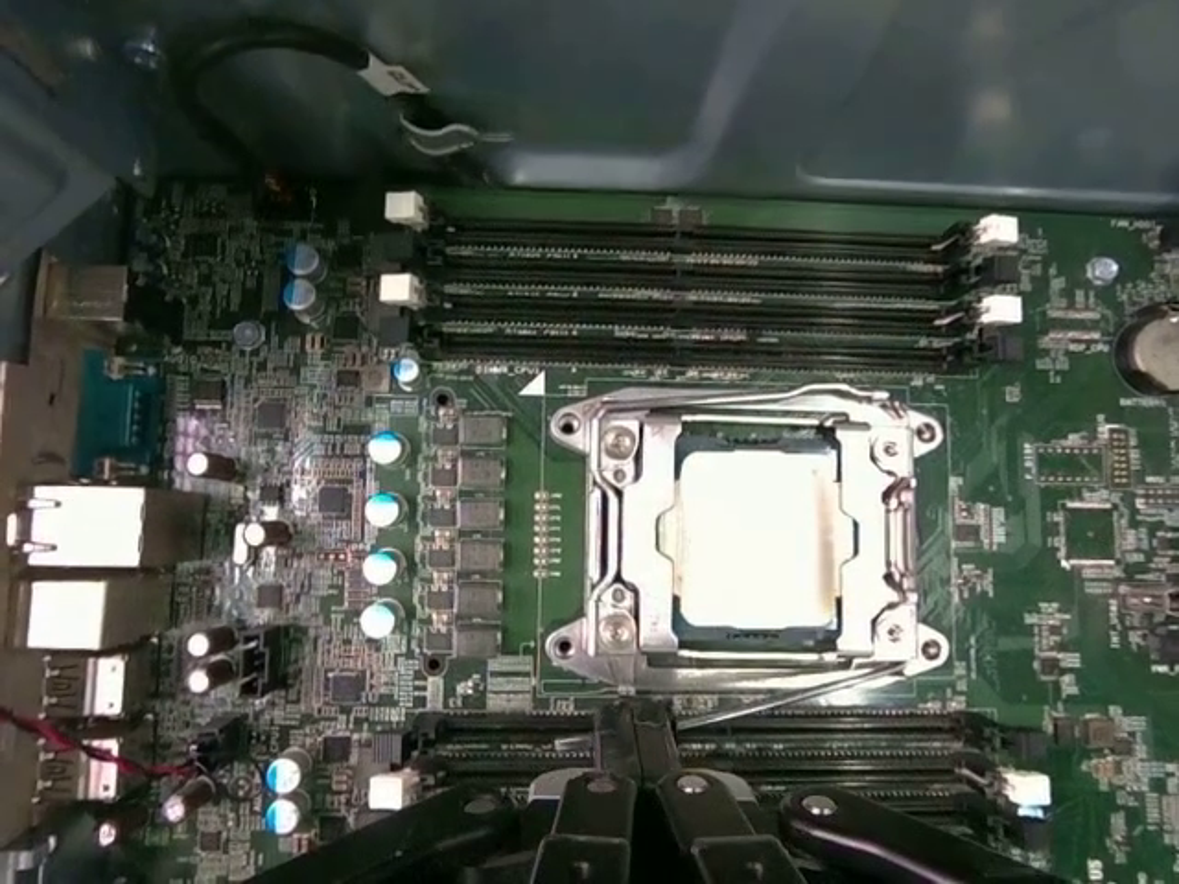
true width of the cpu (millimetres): 49
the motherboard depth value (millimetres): 187
